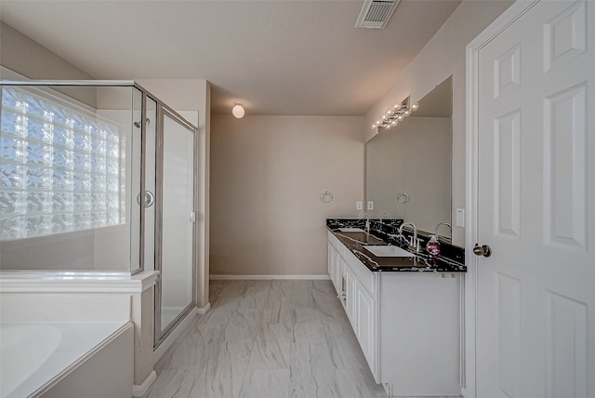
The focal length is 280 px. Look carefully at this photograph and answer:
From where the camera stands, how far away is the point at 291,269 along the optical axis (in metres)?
4.22

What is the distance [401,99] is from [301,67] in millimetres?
1045

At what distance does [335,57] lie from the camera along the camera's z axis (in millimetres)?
2441

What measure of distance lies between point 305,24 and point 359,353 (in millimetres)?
2529

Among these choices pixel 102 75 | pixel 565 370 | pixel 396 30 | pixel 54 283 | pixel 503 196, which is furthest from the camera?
pixel 102 75

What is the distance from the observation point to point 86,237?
2.32m

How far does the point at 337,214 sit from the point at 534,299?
3034 millimetres

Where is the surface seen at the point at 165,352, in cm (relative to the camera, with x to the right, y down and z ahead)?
(-105, 123, 221)

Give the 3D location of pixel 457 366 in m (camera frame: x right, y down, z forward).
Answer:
(0.98, 1.03, 1.70)

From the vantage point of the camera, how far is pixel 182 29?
6.82 feet

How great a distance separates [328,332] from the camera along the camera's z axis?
2.55m

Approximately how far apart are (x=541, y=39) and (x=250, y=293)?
350cm

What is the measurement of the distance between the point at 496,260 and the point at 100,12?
2924mm

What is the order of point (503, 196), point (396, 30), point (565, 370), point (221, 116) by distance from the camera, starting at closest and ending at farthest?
1. point (565, 370)
2. point (503, 196)
3. point (396, 30)
4. point (221, 116)

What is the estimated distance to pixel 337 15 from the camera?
6.22 ft

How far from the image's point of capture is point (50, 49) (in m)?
2.39

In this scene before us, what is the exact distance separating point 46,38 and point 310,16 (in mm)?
2135

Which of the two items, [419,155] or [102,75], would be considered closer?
[419,155]

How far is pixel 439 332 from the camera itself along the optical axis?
5.58 ft

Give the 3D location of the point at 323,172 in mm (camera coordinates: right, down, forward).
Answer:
(390, -404, 4219)

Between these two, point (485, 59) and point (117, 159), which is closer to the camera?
point (485, 59)

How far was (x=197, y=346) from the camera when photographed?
7.57 ft

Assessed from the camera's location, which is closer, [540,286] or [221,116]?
[540,286]
